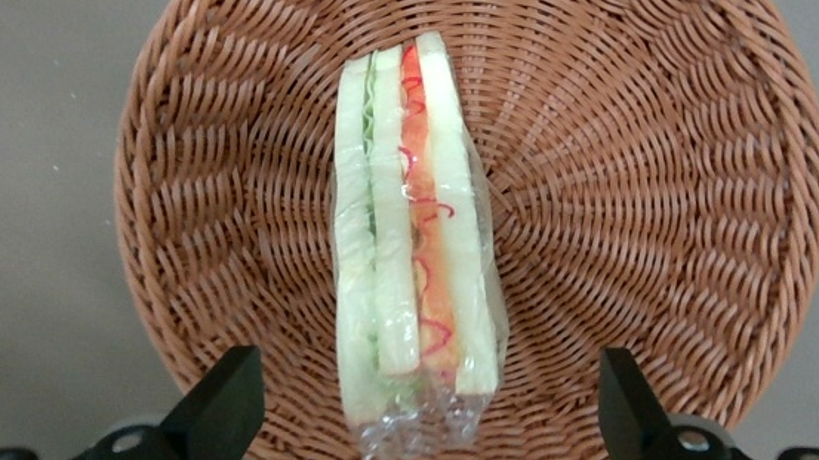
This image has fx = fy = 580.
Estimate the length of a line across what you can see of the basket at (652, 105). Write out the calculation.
Real size ~ 29.1 cm
Edge pixels: (157, 350), (779, 15)
Apparent size = sqrt((779 - 157)**2 + (350 - 15)**2) = 706 px
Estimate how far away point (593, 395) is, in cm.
28.6
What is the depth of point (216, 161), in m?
0.263
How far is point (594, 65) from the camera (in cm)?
26.4
